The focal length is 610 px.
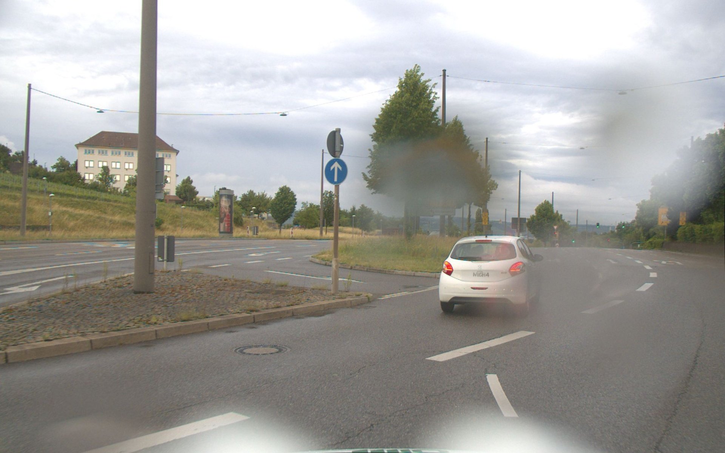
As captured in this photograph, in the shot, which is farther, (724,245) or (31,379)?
(724,245)

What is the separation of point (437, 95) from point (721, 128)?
3134 cm

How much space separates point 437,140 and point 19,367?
1159 inches

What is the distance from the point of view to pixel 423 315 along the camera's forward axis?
11350 millimetres

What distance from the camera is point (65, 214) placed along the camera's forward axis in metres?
71.6

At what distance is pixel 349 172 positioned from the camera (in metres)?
13.9

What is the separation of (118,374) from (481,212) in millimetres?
66113

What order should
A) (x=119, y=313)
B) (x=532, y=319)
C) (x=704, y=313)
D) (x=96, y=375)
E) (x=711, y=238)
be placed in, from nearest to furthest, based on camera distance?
(x=96, y=375), (x=119, y=313), (x=532, y=319), (x=704, y=313), (x=711, y=238)

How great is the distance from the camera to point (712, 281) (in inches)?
789

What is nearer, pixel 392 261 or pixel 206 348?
pixel 206 348

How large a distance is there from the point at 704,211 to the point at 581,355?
59.0m

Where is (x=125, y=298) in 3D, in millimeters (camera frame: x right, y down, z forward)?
(-4731, 1400, 11852)

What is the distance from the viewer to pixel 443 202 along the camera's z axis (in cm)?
4125

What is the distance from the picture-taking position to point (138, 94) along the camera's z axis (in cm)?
1242

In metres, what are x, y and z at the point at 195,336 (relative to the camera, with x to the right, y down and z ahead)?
(-2.61, 1.63, 9.20)

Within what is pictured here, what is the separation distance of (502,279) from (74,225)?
67993 millimetres

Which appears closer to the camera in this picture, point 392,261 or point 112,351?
point 112,351

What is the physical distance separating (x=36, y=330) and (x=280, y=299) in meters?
4.91

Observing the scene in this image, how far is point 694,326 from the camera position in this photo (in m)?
10.3

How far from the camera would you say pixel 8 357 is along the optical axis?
6981 millimetres

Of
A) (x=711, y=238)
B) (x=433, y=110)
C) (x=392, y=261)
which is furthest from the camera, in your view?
(x=711, y=238)

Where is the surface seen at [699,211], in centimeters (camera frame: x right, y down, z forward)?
(3358, -107, 6193)

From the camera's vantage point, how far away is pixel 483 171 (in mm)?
60449
